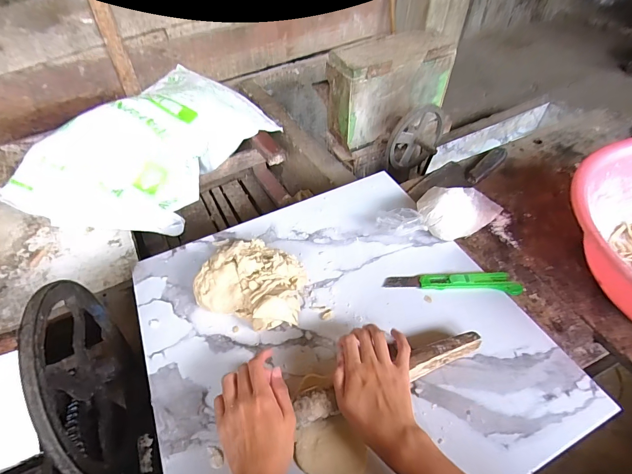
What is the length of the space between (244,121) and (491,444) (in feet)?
3.182

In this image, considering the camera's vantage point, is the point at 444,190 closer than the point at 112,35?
Yes

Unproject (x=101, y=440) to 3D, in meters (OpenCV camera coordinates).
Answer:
(-0.265, 0.251, 0.426)

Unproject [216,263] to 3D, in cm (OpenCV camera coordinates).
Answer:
(-14.6, 3.9, 50.6)

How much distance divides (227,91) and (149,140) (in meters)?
0.307

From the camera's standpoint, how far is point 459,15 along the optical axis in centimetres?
161.3

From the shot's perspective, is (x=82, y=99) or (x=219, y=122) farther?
(x=82, y=99)

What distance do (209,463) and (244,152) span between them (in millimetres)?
929

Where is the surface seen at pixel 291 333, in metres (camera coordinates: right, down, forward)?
(-0.035, 0.135, 0.484)

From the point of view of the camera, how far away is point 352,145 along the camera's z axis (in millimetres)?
1026

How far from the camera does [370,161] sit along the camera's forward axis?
1.054 m

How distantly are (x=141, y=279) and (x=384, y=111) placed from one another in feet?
2.588

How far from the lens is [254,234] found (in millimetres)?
604

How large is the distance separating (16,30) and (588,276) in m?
1.605

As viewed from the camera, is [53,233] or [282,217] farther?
[53,233]

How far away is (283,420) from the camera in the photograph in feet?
1.177

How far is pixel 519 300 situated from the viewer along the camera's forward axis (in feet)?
1.672

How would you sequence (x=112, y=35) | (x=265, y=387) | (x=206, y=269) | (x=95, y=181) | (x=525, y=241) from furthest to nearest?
(x=112, y=35), (x=95, y=181), (x=525, y=241), (x=206, y=269), (x=265, y=387)

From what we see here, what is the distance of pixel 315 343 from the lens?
473mm

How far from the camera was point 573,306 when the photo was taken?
500 mm

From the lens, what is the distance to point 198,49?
1.376 m

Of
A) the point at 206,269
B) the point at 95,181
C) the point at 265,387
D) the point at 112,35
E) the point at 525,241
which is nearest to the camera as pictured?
the point at 265,387

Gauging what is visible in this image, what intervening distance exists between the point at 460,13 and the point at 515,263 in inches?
61.24
